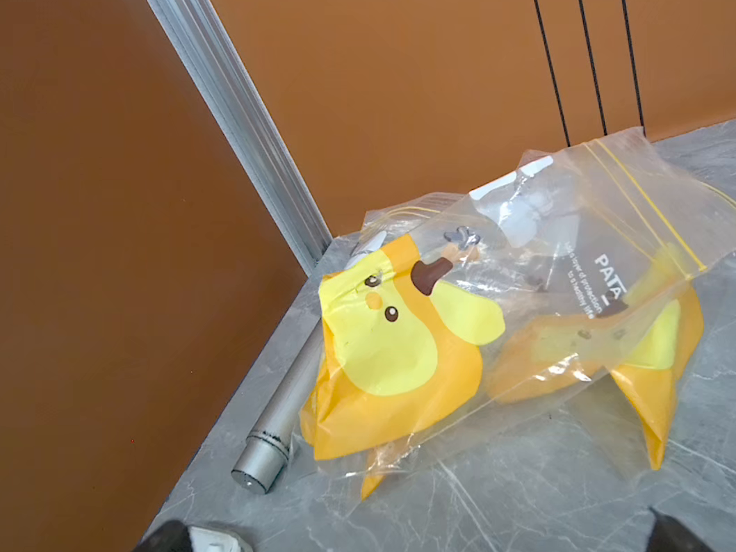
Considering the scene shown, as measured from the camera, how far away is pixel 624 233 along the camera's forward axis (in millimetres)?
185

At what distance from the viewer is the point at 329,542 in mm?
248

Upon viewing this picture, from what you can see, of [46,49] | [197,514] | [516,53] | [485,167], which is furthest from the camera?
[485,167]

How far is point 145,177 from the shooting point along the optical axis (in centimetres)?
43.2

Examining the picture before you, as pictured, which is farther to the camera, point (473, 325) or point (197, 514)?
point (197, 514)

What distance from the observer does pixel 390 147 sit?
54.6cm

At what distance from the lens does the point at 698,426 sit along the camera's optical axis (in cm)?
19.9

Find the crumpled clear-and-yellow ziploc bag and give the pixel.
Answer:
(490,315)

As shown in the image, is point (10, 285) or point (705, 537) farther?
point (10, 285)

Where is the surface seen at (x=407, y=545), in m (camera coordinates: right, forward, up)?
(0.020, 0.225, -0.122)

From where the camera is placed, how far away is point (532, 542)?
197 millimetres

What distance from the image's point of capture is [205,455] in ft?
1.188

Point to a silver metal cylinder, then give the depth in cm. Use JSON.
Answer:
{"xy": [274, 425], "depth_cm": 30.4}

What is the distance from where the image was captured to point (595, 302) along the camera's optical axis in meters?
0.180

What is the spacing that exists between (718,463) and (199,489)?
308 millimetres

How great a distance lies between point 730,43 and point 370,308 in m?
0.424

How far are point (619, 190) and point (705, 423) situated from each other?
4.26 inches

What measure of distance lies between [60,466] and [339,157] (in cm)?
38.8

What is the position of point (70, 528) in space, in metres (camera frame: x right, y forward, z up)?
(-0.187, 0.322, -0.151)
